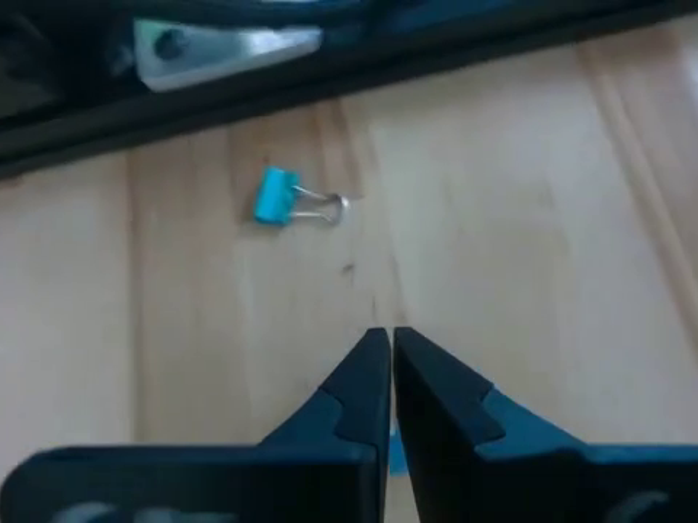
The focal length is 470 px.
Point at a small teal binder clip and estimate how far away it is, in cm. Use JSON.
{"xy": [282, 191], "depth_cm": 13.6}
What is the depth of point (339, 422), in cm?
6.3
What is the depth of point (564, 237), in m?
0.125
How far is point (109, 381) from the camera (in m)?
0.134
